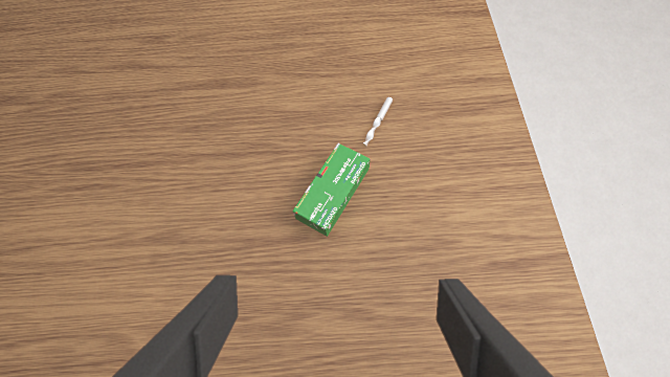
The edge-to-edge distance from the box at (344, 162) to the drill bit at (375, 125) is 24 mm.
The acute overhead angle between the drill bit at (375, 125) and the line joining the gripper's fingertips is 64 deg.
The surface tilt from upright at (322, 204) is 90 deg.
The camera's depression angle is 66 deg.
